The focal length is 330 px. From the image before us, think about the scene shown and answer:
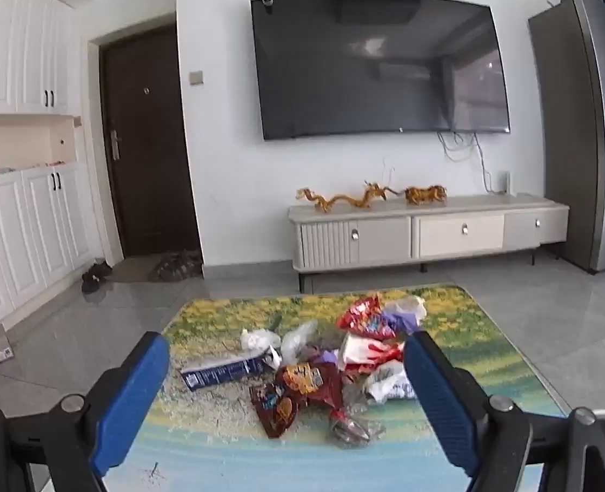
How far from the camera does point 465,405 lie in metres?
0.071

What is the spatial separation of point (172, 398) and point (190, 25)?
2.093 m

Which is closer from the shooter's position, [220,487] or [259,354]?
[220,487]

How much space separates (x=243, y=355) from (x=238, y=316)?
7.90 inches

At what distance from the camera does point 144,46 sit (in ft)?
7.153

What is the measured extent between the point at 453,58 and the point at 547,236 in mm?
1262

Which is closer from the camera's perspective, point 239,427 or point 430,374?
point 430,374

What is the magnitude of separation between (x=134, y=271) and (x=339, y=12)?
230.1 cm

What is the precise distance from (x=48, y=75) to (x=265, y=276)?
7.398 feet

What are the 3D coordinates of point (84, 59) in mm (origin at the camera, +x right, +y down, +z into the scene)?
(-1813, -1575, 2014)

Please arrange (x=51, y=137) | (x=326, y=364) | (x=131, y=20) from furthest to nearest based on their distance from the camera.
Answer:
(x=51, y=137), (x=131, y=20), (x=326, y=364)

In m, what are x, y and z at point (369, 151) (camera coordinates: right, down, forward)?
(0.394, -0.546, 1.857)

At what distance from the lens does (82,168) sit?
2.257 metres

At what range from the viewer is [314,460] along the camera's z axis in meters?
0.293

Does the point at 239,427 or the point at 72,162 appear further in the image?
the point at 72,162

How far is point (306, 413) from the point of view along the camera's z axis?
365 mm

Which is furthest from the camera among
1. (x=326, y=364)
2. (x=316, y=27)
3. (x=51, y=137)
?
(x=51, y=137)

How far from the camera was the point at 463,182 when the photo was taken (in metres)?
1.926

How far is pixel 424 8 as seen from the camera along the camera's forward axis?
155.1cm

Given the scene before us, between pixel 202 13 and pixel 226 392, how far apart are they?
2.118 metres

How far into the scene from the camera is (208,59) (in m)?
1.723

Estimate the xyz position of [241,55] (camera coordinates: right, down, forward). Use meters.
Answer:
(-0.348, -1.131, 1.716)

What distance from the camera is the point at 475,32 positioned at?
5.170ft
